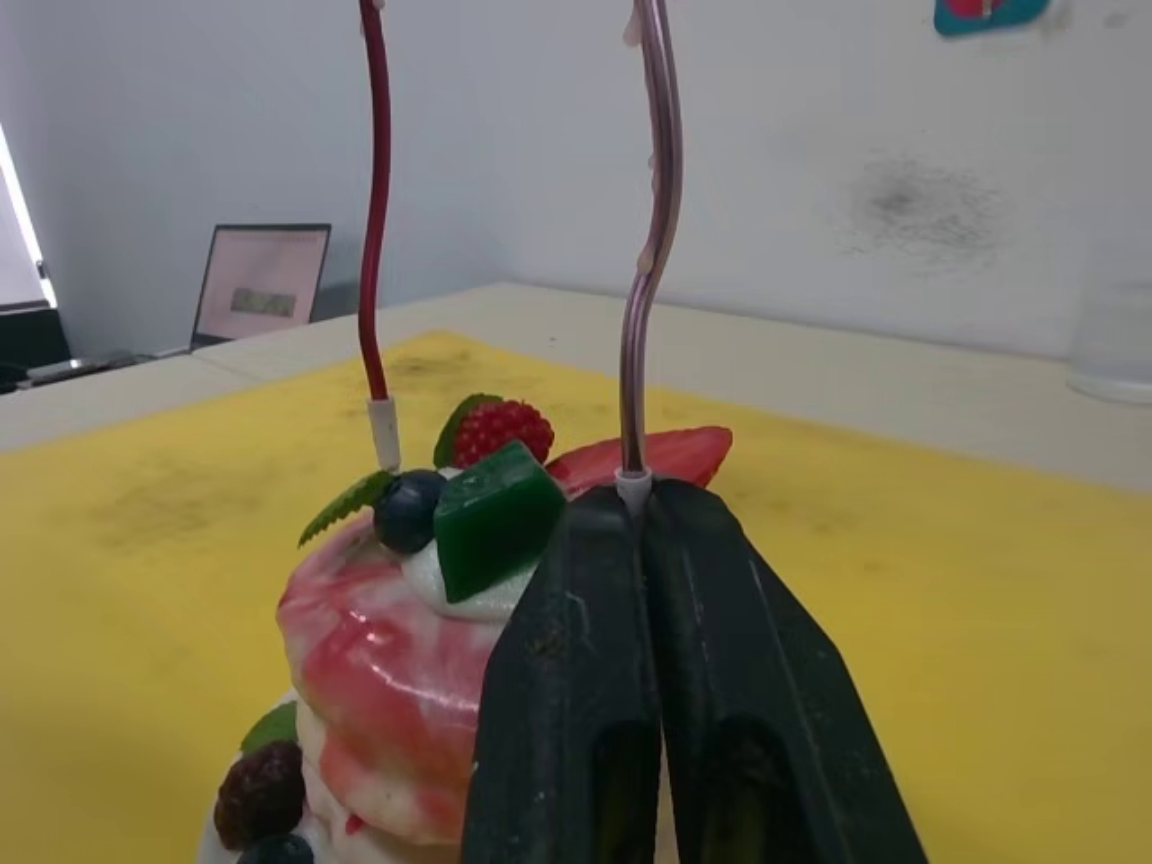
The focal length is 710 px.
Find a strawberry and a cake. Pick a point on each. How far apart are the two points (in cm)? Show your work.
Strawberry: at (486, 423), depth: about 14.2 cm
Cake: at (393, 612), depth: about 11.8 cm
Gap in the image plane: about 3.4 cm
Depth gap = 14.2 - 11.8 = 2.4 cm
Total distance = sqrt(gap in the image plane^2 + depth gap^2) = sqrt(3.4^2 + 2.4^2) = 4.2 cm
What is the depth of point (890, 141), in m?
0.589
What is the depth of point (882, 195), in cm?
60.6
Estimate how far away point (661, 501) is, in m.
0.090
